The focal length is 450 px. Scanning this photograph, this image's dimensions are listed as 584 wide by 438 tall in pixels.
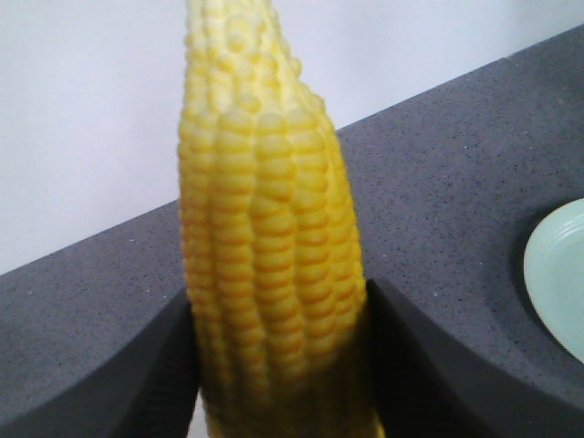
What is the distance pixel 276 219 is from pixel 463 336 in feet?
1.312

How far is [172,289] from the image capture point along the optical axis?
0.526 meters

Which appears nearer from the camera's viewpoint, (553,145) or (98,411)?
(98,411)

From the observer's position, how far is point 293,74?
3.87 inches

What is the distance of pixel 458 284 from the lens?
0.457 metres

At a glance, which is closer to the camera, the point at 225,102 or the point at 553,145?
the point at 225,102

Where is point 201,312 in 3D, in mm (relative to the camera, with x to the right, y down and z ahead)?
(-18, 25, 99)

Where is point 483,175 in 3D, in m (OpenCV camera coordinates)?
(0.234, -0.027, 0.523)

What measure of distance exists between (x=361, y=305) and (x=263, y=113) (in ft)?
0.163

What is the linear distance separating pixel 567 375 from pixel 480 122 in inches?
11.99

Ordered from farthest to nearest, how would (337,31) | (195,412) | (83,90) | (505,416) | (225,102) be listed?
(337,31) → (83,90) → (195,412) → (225,102) → (505,416)

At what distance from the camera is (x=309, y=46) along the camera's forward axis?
50.3 cm

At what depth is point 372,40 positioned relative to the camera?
1.726 feet

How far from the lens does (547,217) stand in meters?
0.449

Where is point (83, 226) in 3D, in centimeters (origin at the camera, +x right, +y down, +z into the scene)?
(-25.6, 3.6, 58.5)

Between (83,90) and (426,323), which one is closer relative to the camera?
(426,323)

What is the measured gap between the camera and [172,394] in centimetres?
8.8

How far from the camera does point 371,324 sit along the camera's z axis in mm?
109

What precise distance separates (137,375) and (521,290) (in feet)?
1.477

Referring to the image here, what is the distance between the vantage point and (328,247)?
0.094 m

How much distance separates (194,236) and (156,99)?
422 mm

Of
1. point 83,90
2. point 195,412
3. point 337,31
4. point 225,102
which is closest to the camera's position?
point 225,102

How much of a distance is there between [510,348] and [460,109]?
12.02 inches
